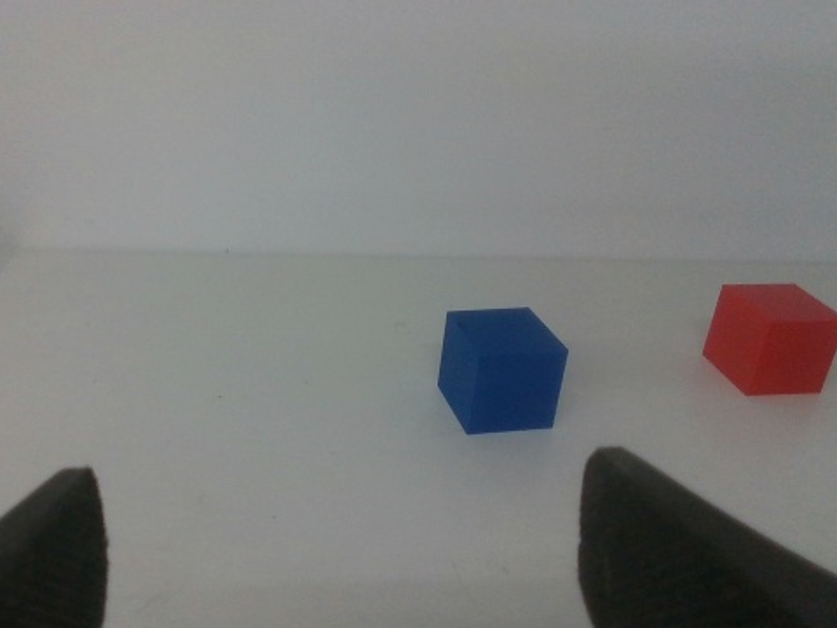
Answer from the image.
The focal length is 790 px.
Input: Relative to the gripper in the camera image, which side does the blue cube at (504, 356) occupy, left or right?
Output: Right
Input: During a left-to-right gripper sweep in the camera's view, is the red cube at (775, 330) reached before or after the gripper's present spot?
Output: After
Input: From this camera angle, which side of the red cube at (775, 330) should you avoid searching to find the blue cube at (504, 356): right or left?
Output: Right
